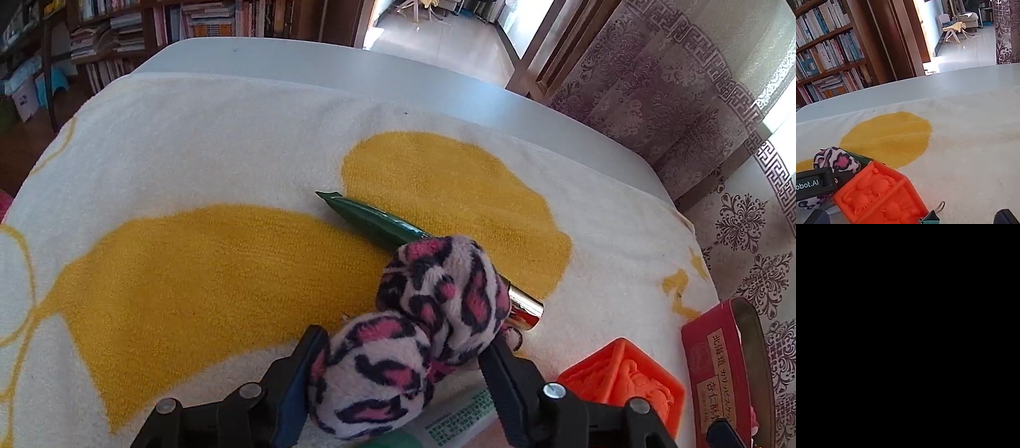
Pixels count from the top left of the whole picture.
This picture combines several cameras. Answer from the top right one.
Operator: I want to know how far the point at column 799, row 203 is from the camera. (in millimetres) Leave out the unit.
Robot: 202
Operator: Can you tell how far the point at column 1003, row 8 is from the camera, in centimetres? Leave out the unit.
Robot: 42.3
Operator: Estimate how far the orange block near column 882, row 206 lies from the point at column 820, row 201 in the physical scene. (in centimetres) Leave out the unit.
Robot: 10.9
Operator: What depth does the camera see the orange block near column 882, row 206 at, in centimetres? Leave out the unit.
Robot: 13.5
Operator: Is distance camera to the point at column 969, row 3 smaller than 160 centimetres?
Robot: No
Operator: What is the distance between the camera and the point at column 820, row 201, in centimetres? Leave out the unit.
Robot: 20.2
